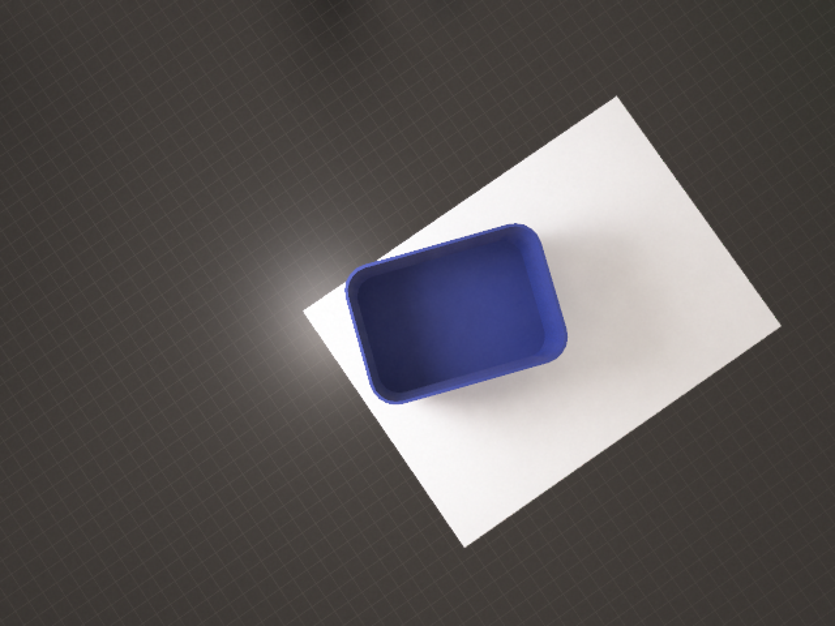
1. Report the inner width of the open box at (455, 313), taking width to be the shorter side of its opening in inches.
9 in
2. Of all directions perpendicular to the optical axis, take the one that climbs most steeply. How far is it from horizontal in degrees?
2 deg
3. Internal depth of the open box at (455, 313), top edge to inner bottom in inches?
5 in
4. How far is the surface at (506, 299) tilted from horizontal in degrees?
0 deg
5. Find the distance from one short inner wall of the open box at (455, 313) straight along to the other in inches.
12 in
